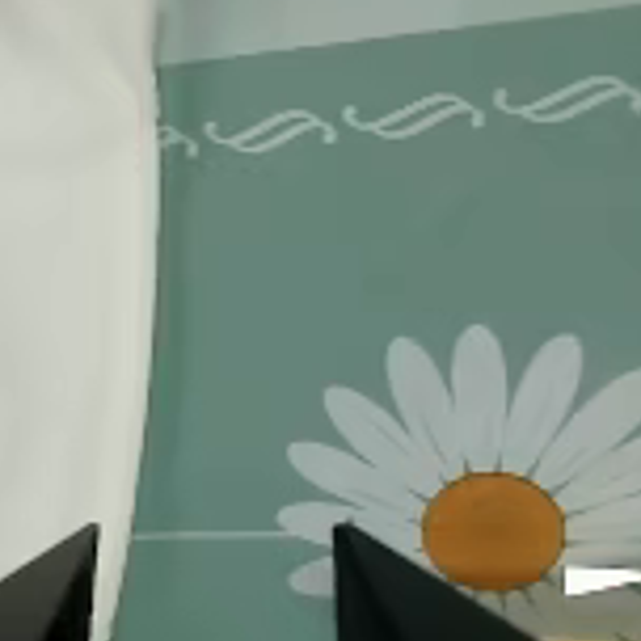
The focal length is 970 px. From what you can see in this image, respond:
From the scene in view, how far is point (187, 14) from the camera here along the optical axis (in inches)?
9.47

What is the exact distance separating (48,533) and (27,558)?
0.01 m

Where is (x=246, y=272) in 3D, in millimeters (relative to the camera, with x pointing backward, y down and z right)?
(-260, -13, -20)

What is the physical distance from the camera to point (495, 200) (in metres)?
0.25

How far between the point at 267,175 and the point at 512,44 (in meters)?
0.07

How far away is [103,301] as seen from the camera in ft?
0.87

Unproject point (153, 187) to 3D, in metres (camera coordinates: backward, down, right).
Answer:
(-0.255, -0.035, -0.044)

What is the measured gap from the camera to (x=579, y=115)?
238mm

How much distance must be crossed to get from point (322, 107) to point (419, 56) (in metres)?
0.03

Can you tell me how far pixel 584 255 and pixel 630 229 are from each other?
0.039 feet

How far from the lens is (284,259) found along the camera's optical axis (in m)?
0.26

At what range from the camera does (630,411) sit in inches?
10.20

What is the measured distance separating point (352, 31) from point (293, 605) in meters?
0.17

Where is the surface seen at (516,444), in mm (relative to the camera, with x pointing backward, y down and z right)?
(-266, 33, 52)

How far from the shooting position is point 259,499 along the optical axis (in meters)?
0.28

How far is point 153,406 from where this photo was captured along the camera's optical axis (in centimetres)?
27.6

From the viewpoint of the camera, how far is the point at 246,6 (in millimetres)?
239

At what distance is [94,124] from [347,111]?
66 millimetres
